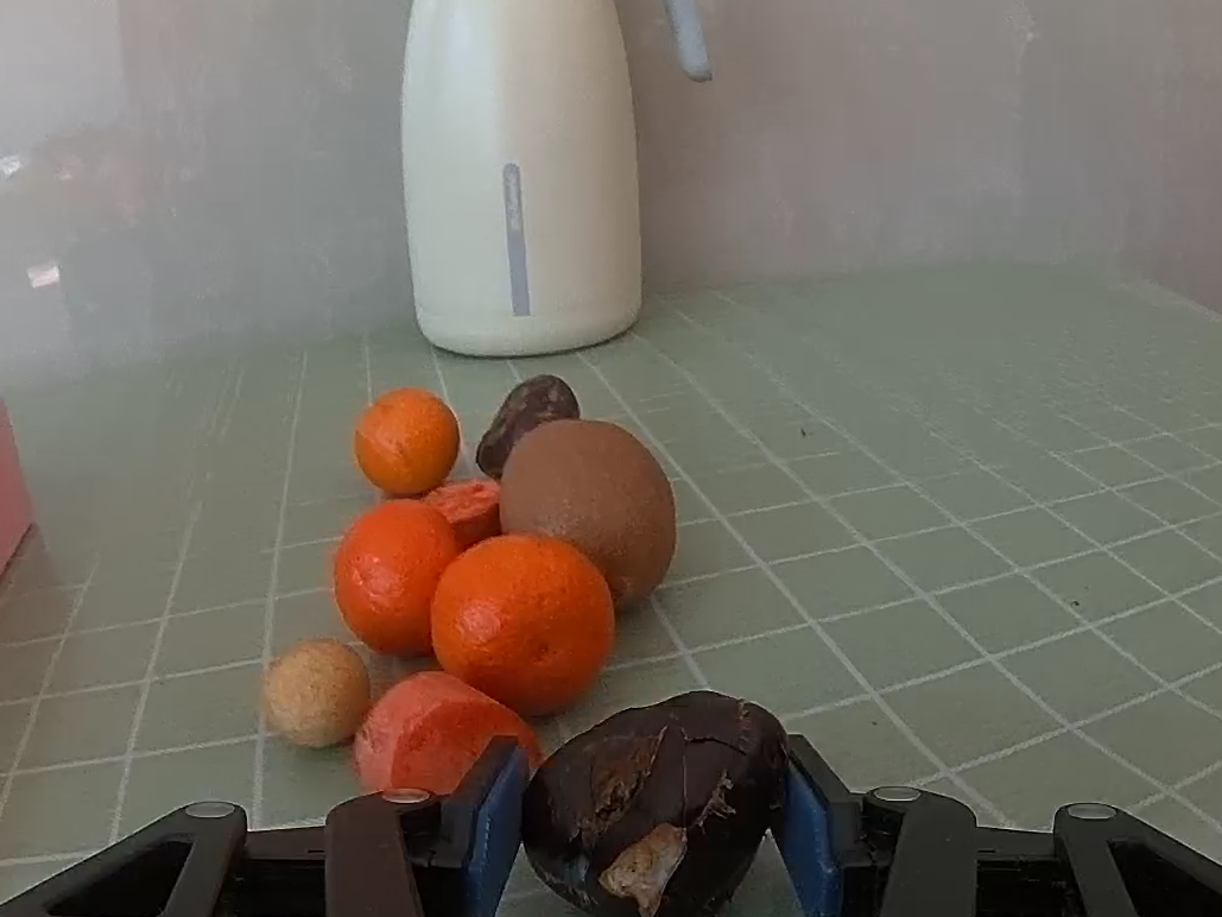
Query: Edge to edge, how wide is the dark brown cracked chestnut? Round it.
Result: 4 cm
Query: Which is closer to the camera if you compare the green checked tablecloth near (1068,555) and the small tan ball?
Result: the small tan ball
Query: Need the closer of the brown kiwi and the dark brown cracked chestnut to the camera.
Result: the dark brown cracked chestnut
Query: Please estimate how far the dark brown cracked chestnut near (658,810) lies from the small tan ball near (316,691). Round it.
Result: 10 cm
